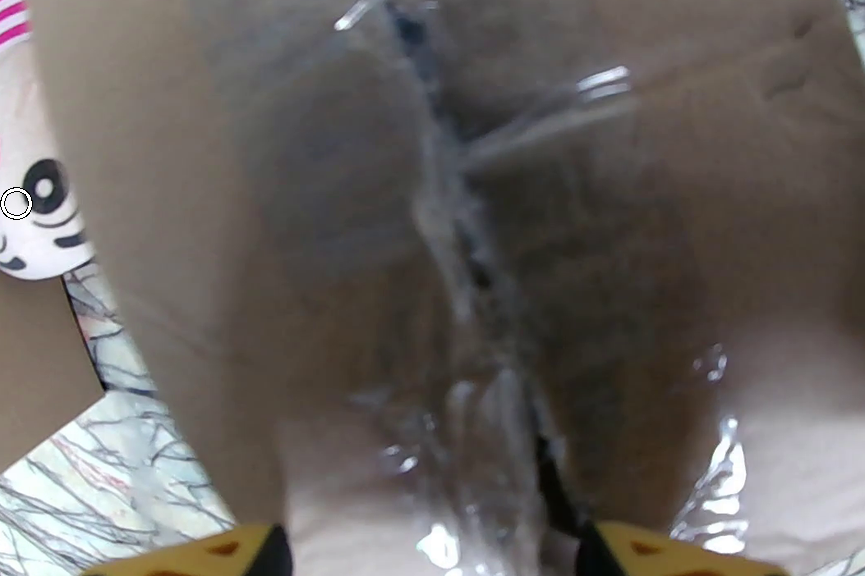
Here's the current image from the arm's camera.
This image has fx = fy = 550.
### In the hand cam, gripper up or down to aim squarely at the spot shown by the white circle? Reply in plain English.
Needs to go up.

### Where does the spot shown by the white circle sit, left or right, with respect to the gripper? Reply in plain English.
Left, that's it.

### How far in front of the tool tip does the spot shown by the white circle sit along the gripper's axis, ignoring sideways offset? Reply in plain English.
104 mm in the pointing direction.

